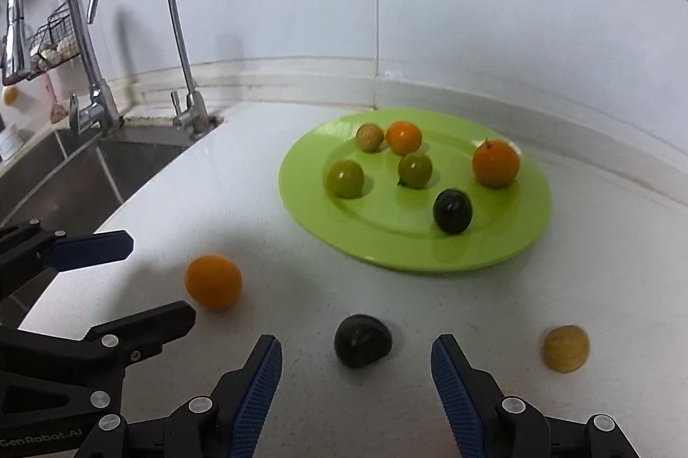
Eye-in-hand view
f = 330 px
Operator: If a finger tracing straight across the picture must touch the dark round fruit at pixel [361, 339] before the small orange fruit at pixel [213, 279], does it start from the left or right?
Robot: right
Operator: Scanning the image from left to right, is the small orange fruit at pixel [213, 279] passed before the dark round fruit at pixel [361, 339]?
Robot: yes
